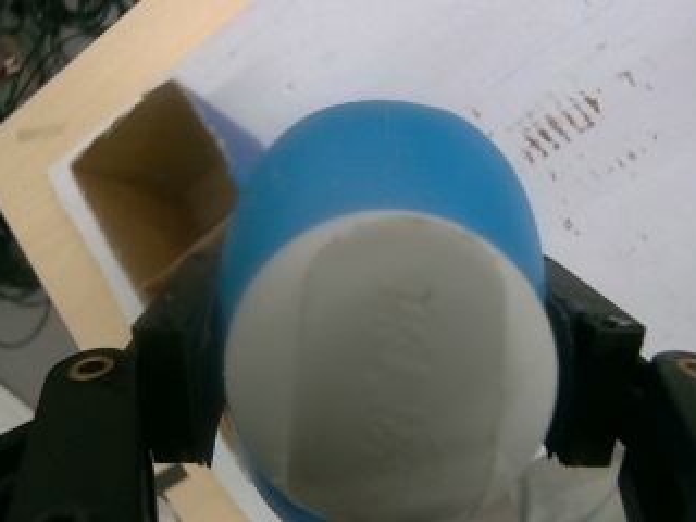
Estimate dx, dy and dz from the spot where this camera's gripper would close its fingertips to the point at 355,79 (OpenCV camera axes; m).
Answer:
(0.004, -0.175, 0.325)

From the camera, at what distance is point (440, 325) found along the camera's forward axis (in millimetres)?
64

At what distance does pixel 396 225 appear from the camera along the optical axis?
64 millimetres

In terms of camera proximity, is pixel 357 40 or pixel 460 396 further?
pixel 357 40

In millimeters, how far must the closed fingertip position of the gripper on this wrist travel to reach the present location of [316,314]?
50

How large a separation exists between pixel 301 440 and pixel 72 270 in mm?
532

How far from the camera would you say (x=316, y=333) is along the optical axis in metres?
0.064

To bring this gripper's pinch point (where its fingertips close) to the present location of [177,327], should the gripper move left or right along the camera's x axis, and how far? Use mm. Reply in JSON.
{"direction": "left", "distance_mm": 29}

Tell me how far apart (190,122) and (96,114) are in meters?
0.212

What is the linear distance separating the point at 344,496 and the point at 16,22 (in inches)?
62.80

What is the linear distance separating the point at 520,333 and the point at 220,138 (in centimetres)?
27.4

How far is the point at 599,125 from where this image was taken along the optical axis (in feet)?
1.349

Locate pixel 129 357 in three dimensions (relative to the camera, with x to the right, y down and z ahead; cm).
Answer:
(-3.4, 1.5, 7.1)

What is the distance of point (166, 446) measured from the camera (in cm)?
7.5

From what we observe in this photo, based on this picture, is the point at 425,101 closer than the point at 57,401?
No

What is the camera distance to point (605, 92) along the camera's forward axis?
41.0cm

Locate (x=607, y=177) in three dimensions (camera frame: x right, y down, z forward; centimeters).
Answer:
(21.9, -7.1, 41.1)

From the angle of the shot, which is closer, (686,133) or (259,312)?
(259,312)

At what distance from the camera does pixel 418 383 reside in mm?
64

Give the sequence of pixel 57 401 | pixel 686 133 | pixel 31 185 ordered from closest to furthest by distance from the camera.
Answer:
pixel 57 401, pixel 686 133, pixel 31 185

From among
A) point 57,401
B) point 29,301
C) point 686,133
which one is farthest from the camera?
point 29,301

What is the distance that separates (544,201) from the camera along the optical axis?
1.374ft

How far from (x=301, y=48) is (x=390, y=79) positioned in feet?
0.298

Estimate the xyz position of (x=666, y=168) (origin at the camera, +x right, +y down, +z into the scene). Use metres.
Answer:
(0.263, -0.076, 0.405)

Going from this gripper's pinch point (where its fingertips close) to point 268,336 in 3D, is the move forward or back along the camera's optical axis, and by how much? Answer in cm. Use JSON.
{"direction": "back", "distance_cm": 4.8}

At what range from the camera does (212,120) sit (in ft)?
1.029
